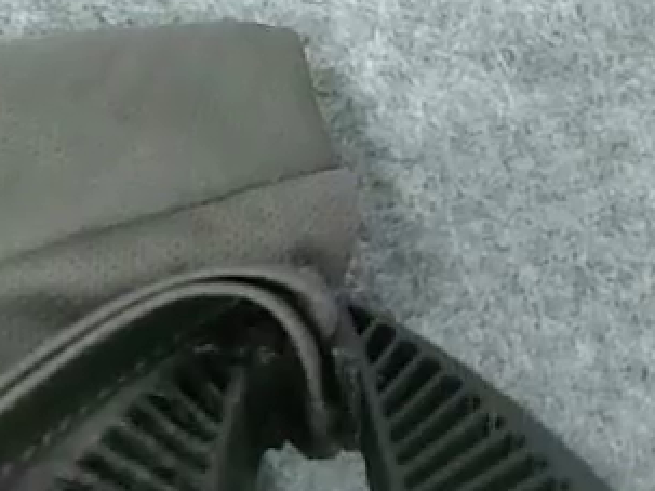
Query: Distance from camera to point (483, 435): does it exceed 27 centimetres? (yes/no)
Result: no
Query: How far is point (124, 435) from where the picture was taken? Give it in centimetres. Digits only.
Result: 10.7
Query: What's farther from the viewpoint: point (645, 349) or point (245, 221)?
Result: point (645, 349)
